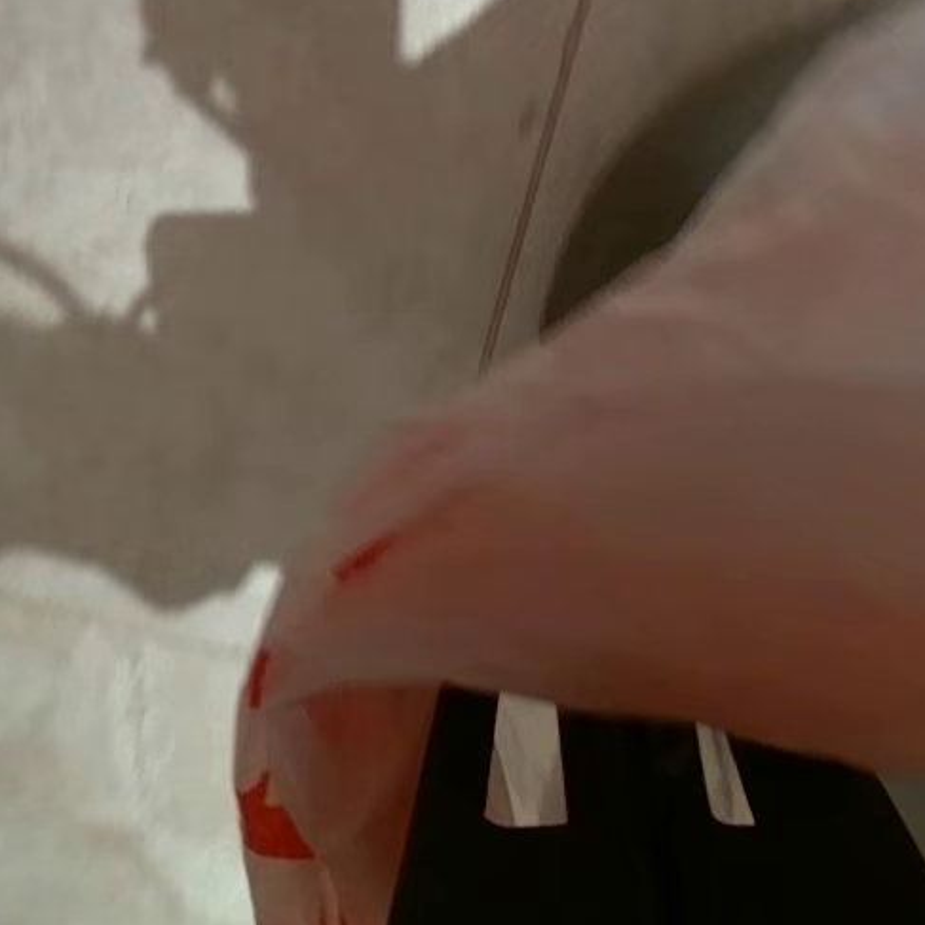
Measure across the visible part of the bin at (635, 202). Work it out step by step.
Actual size ≈ 11.3 cm
Opposite edges: (543, 310), (792, 23)
Size in pixels = √((792 - 543)² + (310 - 23)²) = 380 px
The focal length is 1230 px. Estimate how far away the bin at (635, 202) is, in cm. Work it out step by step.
Distance = focal length · actual size / size in pixels = 1230 · 11.3 / 380 = 36.6 cm
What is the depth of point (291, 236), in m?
0.39
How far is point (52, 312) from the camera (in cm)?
39.7
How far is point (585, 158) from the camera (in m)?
0.38
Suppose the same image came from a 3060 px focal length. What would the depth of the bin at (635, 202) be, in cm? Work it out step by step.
Distance = focal length · actual size / size in pixels = 3060 · 11.3 / 380 = 91.0 cm
